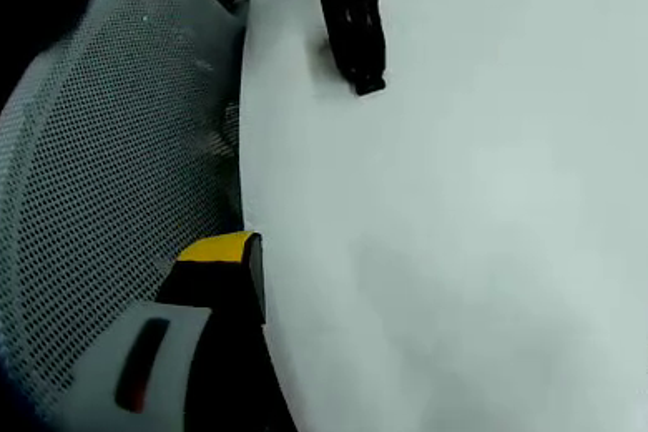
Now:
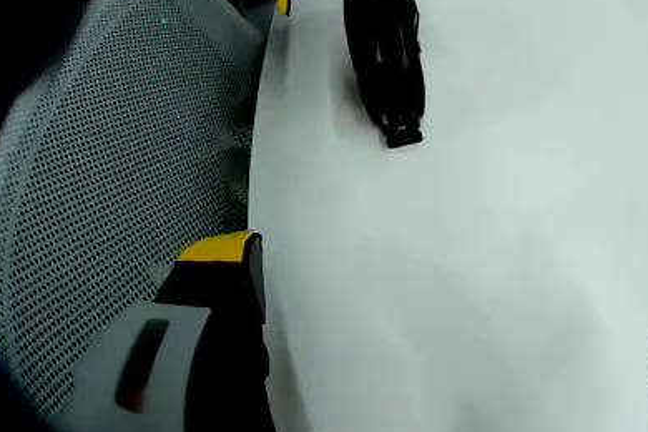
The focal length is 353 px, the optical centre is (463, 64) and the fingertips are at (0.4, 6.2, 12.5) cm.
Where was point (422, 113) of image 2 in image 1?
[384, 68]
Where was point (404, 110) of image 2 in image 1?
[369, 64]
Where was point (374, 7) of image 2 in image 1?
out of view
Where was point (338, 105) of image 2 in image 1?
[312, 65]
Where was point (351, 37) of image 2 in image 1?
[324, 2]
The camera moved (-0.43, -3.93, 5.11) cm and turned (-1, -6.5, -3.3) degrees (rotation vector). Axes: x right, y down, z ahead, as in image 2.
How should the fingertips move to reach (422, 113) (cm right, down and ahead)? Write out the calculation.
In image 1: (384, 68)
Lens distortion: small
Corrected for the turn = (384, 68) rotated by (1, 6.5, 3.3) degrees = (425, 58)
Shift in y = 58 − 113 = -55 px
Pixels from centre = 58 − 64 = -6 px
Depth = (focal length × move down − pixels from centre × move ahead) / shift = (353 × (-3.93) − (-6) × 5.11) / (-55) = (-1387.29 − (-30.66)) / (-55) = -1356.63 / (-55) = 24.7 cm
Right of the camera = (x − centre x) × depth / focal length = (422 − 463) × 24.7 / 353 = -2.9 cm
Down from the camera = (y − centre y) × depth / focal length = (113 − 64) × 24.7 / 353 = 3.4 cm
From the fingertips = (right, down, depth) − fingertips = (-2.9, 3.4, 24.7) − (0.4, 6.2, 12.5) = (-3.3, -2.8, 12.2) cm
Between the fingers? no
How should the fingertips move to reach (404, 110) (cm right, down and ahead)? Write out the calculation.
In image 1: (369, 64)
Lens distortion: small
Corrected for the turn = (369, 64) rotated by (1, 6.5, 3.3) degrees = (411, 54)
Shift in y = 54 − 110 = -56 px
Pixels from centre = 54 − 64 = -10 px
Depth = (focal length × move down − pixels from centre × move ahead) / shift = (353 × (-3.93) − (-10) × 5.11) / (-56) = (-1387.29 − (-51.1)) / (-56) = -1336.19 / (-56) = 23.9 cm
Right of the camera = (x − centre x) × depth / focal length = (404 − 463) × 23.9 / 353 = -4.0 cm
Down from the camera = (y − centre y) × depth / focal length = (110 − 64) × 23.9 / 353 = 3.1 cm
From the fingertips = (right, down, depth) − fingertips = (-4.0, 3.1, 23.9) − (0.4, 6.2, 12.5) = (-4.4, -3.1, 11.4) cm
Between the fingers? no
